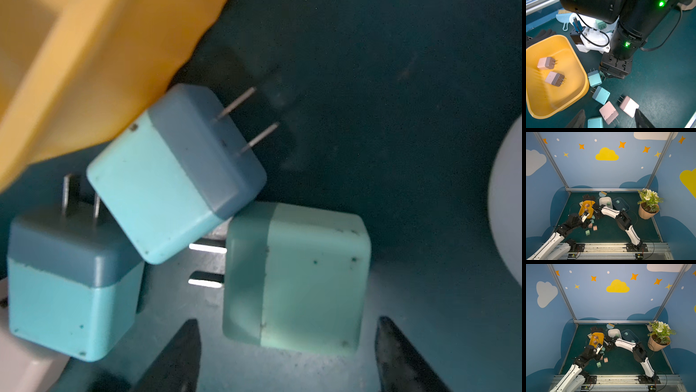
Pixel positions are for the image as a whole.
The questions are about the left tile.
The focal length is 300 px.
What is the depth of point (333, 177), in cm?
11.3
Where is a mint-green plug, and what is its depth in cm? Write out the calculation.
Pixel: (296, 280)
Opposite edges: (225, 268), (366, 288)
Span in pixels = √((366 − 225)² + (288 − 268)²) = 142 px
Real span ≈ 4.5 cm
Distance from the camera = focal length × real span ÷ span in pixels = 300 × 4.5 ÷ 142 = 9.5 cm
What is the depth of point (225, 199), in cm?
9.3
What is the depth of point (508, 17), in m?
0.097
